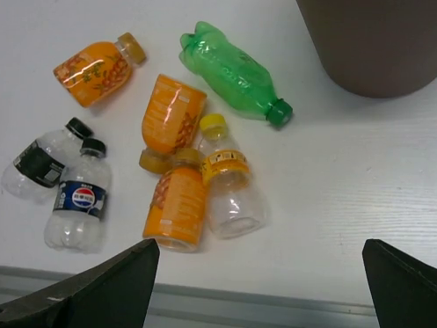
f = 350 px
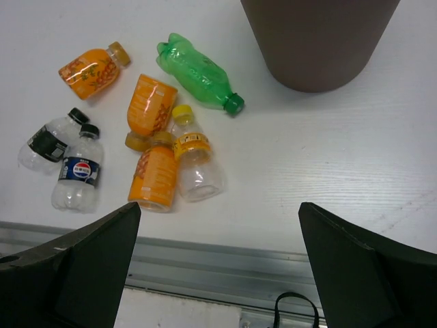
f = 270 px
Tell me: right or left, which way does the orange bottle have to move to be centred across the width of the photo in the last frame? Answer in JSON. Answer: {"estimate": "right"}
